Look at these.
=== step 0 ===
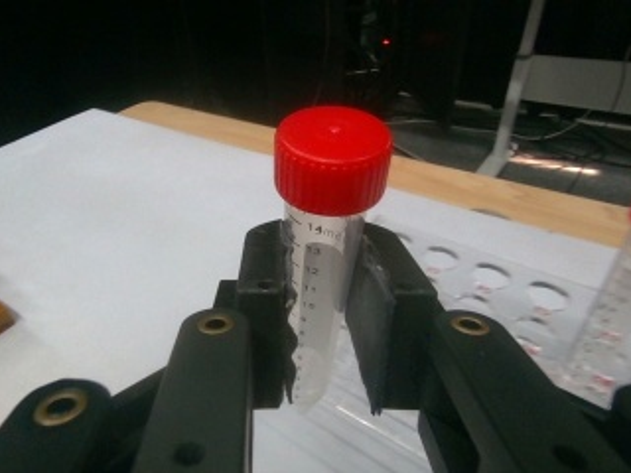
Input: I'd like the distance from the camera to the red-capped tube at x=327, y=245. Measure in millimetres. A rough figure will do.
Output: Depth: 72 mm.
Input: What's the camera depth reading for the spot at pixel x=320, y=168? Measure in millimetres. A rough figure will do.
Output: Looks like 60 mm.
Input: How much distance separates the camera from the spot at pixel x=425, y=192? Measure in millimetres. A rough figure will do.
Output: That's 435 mm.
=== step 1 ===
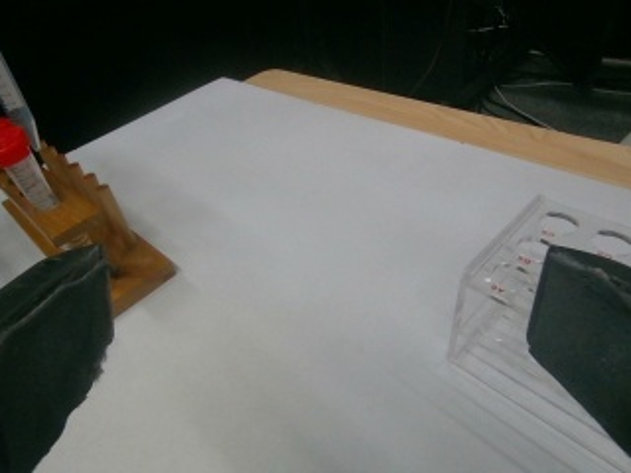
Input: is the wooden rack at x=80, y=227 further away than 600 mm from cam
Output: nope
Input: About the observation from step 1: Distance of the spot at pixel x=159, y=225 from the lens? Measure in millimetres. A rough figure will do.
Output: Estimated at 387 mm.
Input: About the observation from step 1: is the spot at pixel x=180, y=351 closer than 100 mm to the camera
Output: nope
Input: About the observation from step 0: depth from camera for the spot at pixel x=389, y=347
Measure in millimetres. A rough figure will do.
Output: I'd say 73 mm.
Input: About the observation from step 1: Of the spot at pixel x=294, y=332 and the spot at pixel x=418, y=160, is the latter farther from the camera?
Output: yep
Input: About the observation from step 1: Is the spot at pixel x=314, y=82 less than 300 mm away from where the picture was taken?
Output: nope
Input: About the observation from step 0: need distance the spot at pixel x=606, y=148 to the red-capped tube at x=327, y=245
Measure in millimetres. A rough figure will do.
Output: That's roughly 2029 mm.
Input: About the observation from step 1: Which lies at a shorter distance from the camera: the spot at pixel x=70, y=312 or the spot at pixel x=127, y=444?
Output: The spot at pixel x=70, y=312 is nearer.
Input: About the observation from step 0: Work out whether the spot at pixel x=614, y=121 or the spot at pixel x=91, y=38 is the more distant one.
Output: The spot at pixel x=614, y=121 sits farther back.
